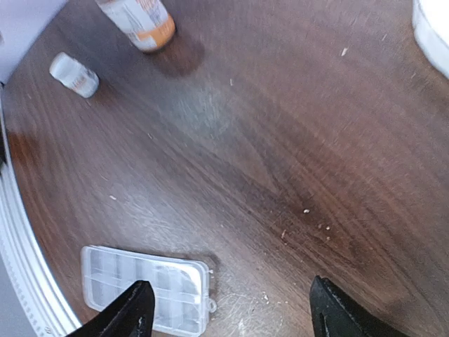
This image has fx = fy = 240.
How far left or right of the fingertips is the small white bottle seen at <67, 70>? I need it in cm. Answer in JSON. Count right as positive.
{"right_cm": -18.8}

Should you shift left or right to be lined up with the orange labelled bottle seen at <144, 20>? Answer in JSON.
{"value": "left"}

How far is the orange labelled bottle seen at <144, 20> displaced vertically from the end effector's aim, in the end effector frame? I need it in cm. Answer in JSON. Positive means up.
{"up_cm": 14.2}

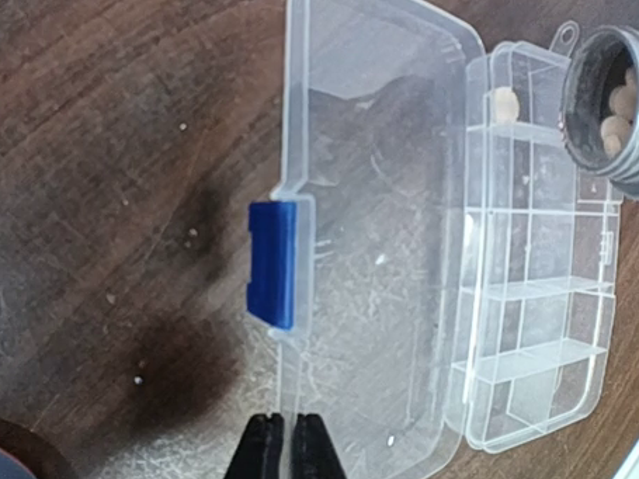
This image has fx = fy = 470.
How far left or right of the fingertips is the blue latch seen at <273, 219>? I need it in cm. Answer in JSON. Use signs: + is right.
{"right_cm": -0.3}

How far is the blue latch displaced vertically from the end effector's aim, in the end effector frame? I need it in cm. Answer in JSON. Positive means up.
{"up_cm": 4.4}

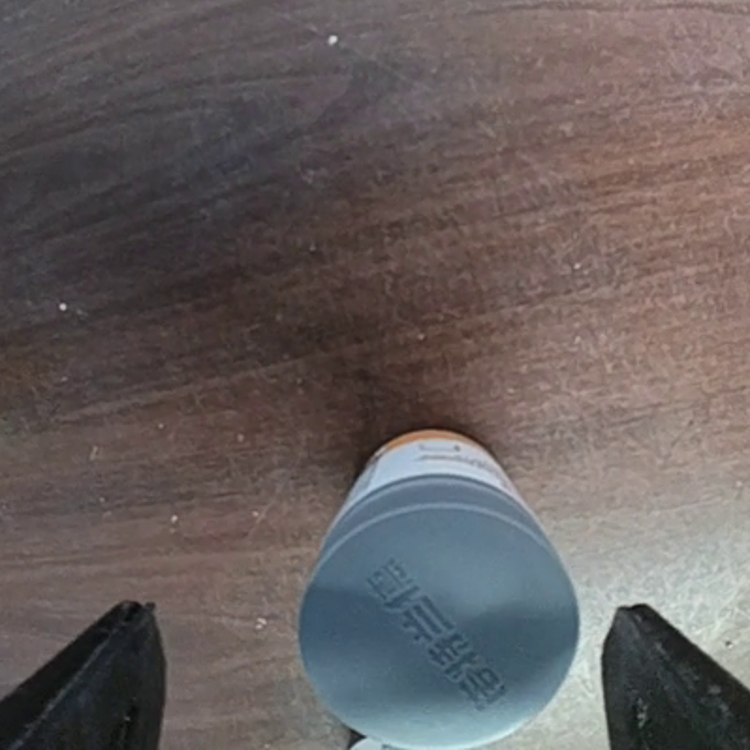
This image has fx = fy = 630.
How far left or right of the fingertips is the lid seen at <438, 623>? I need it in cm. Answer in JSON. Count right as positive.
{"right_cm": 1.0}

